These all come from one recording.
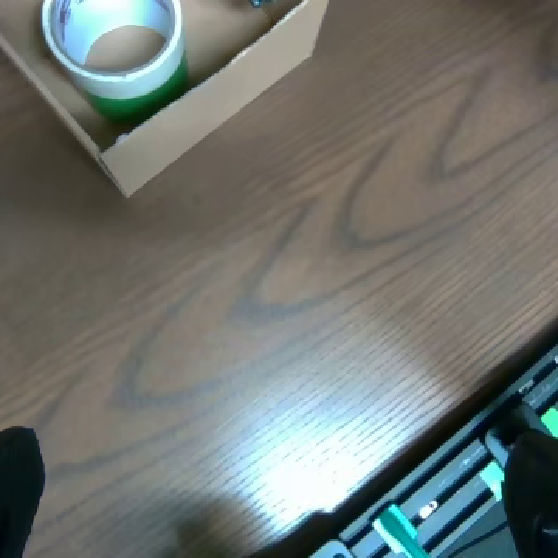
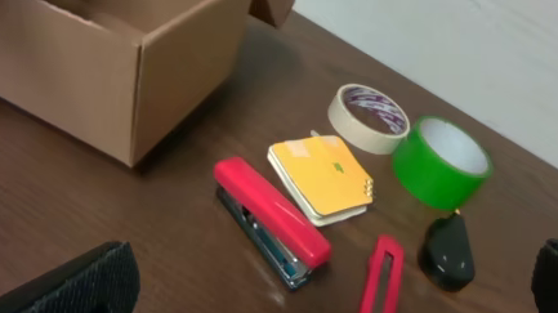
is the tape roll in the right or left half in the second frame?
right
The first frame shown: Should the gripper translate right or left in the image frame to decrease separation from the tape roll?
left
